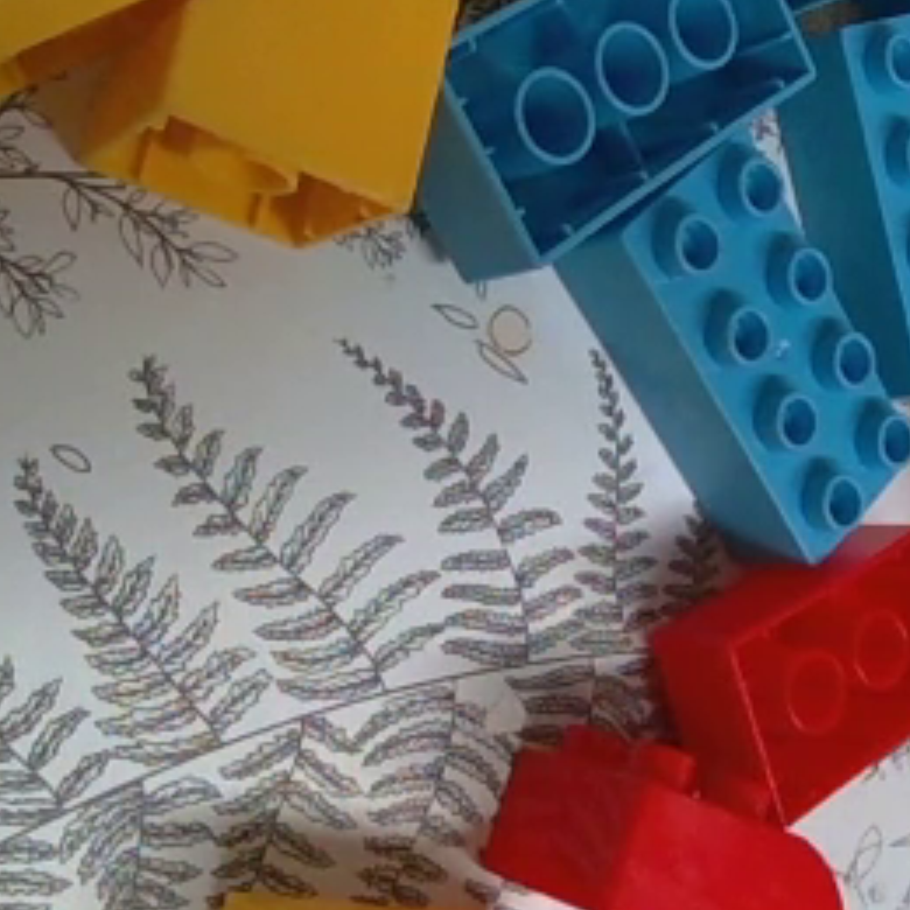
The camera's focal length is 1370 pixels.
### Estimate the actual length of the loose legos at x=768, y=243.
0.061 meters

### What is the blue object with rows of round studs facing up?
A toy building brick

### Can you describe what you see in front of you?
I see yellow, blue and red plastic building bricks scattered on a white surface decorated with line drawings of plants. The blue bricks are toward the upper right, the red ones toward the lower right, and yellow ones are at the upper left, with a bit more yellow at the bottom edge.

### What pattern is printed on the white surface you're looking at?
It has dark line drawings of fern-like fronds and leafy sprigs.

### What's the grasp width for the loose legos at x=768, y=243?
0.036 meters

